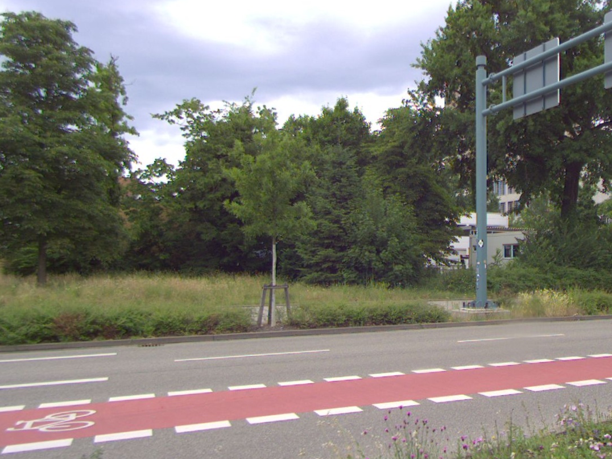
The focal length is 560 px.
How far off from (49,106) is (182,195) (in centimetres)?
777

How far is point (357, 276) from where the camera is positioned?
997 inches

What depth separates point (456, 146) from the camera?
105 ft

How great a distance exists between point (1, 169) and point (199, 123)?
1075cm

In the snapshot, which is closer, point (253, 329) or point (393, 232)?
point (253, 329)

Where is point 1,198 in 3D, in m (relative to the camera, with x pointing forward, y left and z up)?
(22.13, 11.03, 1.07)

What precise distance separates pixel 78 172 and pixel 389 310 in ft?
48.2

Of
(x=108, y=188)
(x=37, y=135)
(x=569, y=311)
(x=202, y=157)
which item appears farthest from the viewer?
(x=202, y=157)

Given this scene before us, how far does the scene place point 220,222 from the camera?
31.9m

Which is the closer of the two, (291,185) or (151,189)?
(291,185)

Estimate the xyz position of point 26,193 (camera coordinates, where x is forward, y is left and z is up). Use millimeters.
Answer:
(22516, 10343, 1263)

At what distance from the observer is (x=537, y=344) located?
10.3 metres

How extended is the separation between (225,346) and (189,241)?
22270mm

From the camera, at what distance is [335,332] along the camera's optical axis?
1341 centimetres

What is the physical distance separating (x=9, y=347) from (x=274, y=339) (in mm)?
5300

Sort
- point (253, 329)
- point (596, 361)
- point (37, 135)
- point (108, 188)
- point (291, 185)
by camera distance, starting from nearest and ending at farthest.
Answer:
1. point (596, 361)
2. point (253, 329)
3. point (291, 185)
4. point (37, 135)
5. point (108, 188)

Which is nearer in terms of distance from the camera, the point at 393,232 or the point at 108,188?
the point at 393,232

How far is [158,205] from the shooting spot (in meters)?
32.1

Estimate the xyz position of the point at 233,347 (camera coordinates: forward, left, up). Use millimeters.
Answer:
(11224, 1404, -2249)

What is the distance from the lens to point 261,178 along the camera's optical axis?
46.3 feet

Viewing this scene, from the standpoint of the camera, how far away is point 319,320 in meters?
14.8

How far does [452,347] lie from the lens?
10123mm

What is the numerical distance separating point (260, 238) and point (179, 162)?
7563 millimetres
